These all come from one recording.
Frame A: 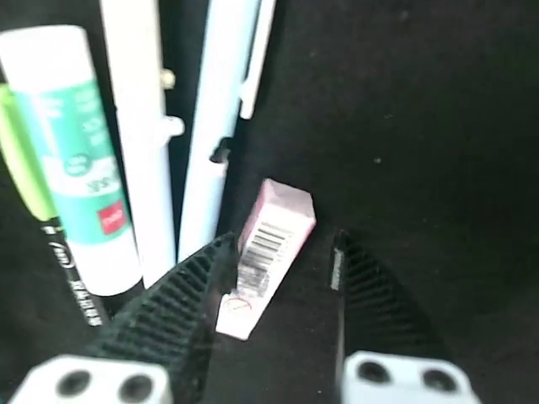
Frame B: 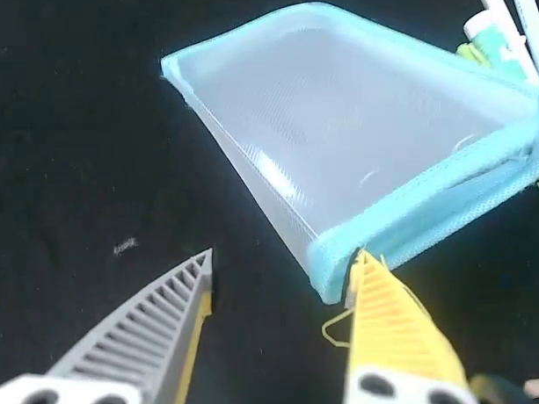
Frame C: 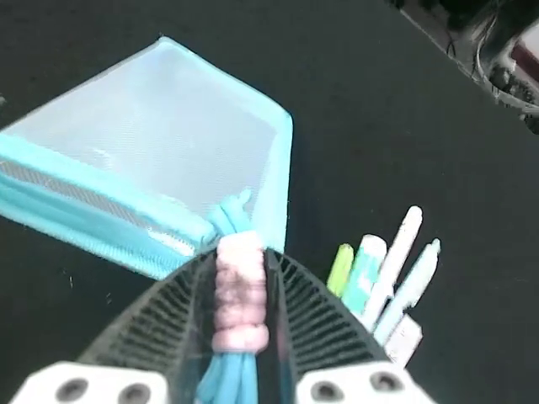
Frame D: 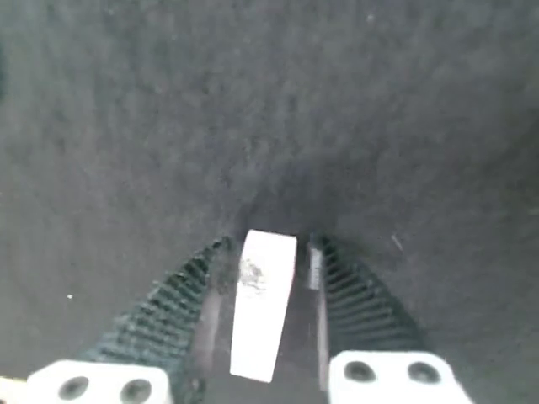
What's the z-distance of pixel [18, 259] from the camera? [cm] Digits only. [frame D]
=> 15.6
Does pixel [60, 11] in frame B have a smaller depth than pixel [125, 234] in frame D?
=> nope
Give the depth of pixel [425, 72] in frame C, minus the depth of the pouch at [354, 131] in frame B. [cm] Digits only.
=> 14.8
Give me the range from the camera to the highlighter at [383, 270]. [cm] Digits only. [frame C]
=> 30.7
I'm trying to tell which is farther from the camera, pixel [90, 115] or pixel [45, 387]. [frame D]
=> pixel [90, 115]
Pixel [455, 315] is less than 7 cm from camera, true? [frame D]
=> nope
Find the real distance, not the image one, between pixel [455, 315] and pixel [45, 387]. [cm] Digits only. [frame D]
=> 12.2
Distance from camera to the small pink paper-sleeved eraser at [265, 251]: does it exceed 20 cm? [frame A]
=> nope
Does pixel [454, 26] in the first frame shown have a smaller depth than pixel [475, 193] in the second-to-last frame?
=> yep
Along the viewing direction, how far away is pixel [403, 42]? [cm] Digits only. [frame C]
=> 39.3
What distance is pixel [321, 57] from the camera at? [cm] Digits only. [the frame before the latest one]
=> 36.2
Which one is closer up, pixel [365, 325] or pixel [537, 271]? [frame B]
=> pixel [365, 325]
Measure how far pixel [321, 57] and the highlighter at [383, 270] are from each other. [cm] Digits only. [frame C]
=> 20.3
